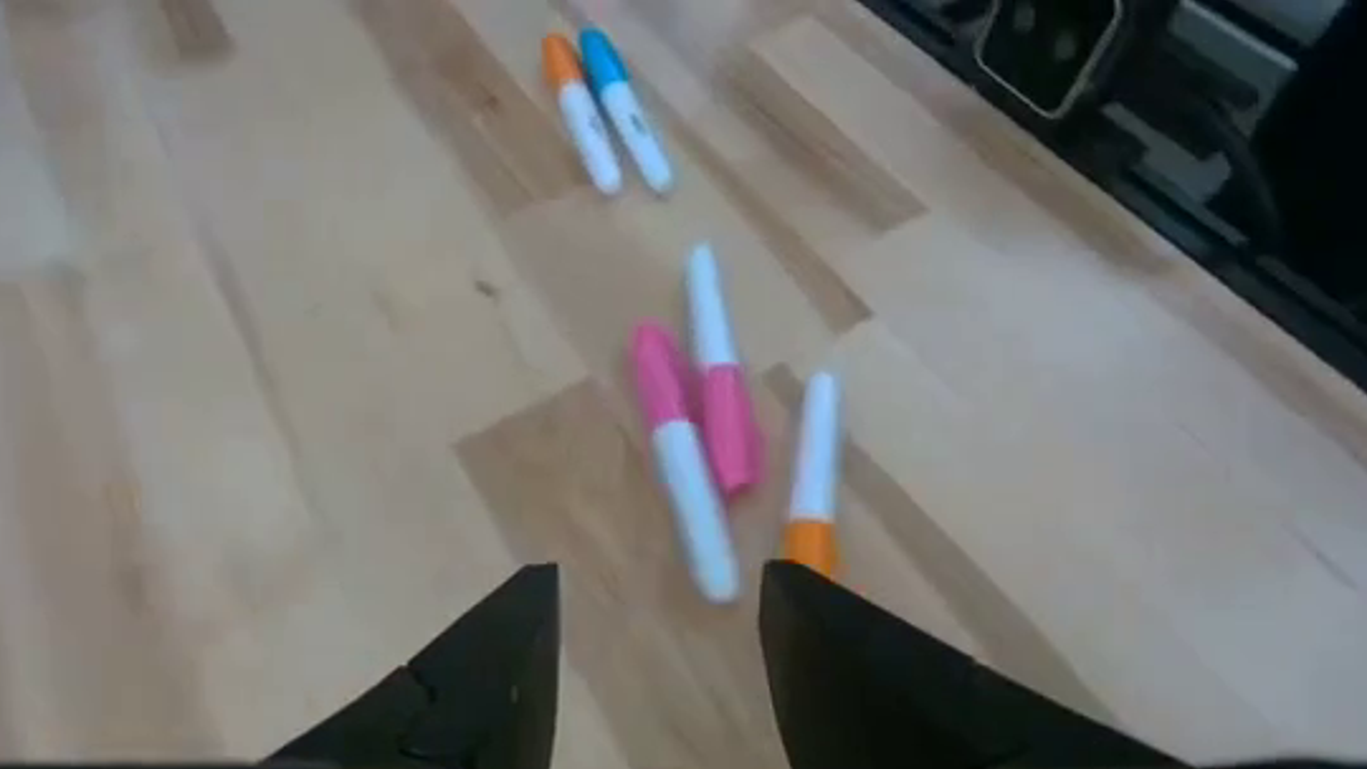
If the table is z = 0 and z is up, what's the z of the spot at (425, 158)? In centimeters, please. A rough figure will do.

Roughly 0 cm

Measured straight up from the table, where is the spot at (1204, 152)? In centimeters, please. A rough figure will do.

Roughly 2 cm

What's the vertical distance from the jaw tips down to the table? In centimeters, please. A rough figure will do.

Roughly 10 cm

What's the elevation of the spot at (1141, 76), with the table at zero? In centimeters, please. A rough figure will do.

Roughly 3 cm

